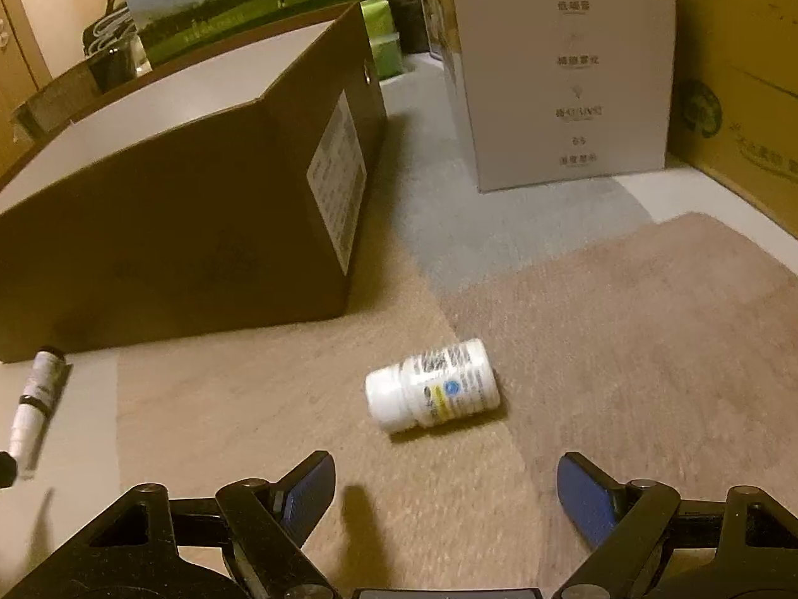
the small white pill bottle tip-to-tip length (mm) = 48
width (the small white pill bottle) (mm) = 27
